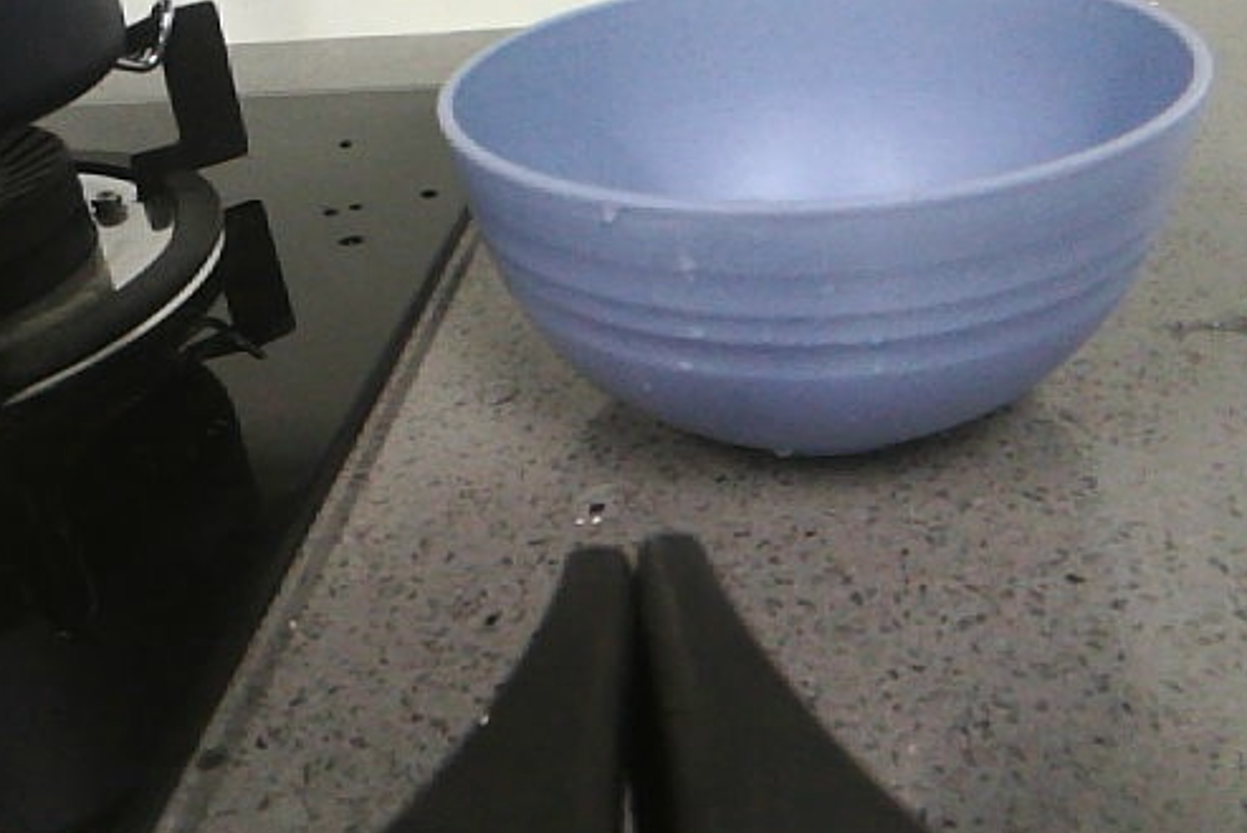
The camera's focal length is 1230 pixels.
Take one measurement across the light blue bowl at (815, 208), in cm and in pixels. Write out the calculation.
Actual size ≈ 12.2 cm
Opposite edges: (474, 211), (1167, 211)
Size in the image = 1167 - 474 = 693 px
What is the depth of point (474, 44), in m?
0.559
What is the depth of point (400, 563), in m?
0.238
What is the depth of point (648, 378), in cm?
22.2
